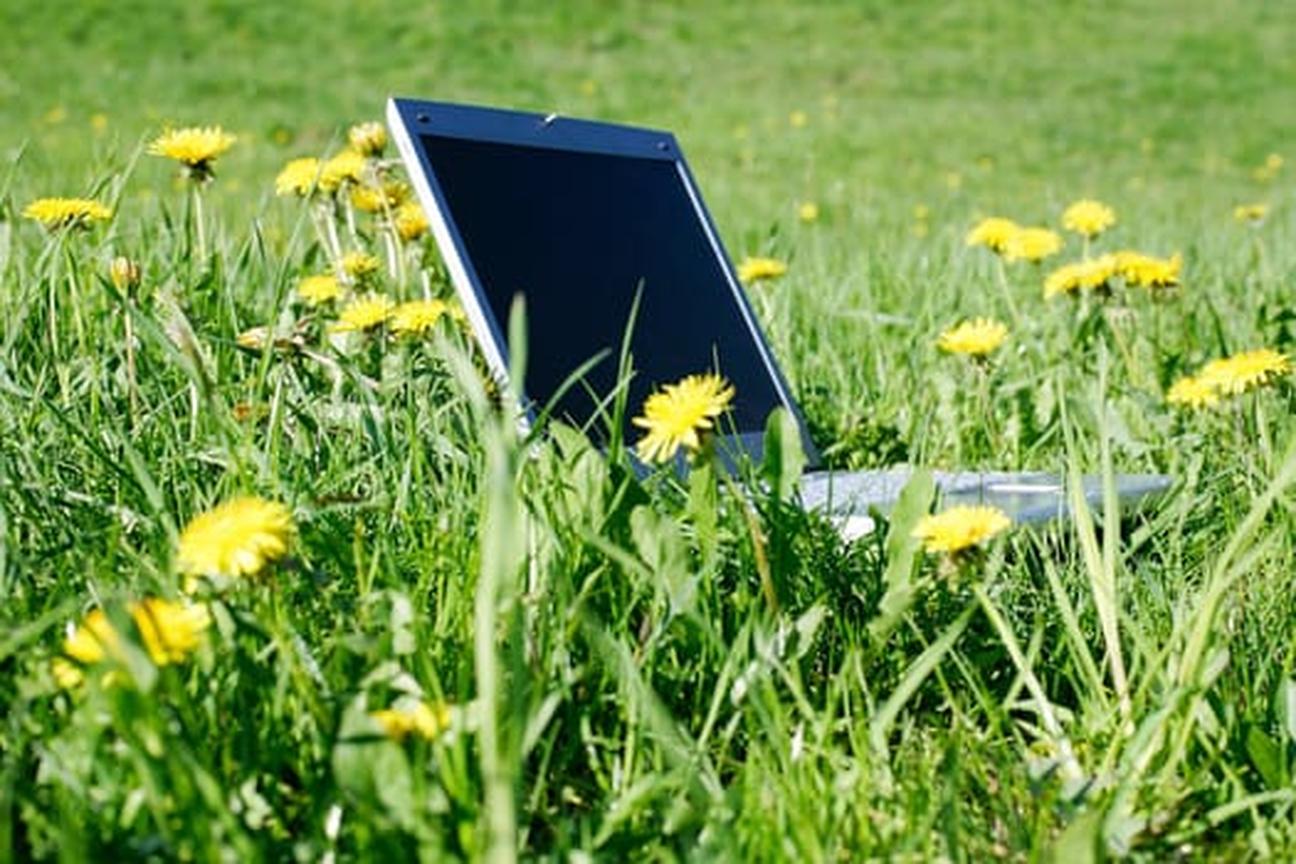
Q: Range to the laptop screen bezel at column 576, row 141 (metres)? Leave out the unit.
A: 1.4
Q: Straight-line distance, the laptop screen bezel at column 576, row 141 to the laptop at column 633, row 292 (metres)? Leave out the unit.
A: 0.1
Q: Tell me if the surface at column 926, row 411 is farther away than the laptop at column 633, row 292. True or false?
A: true
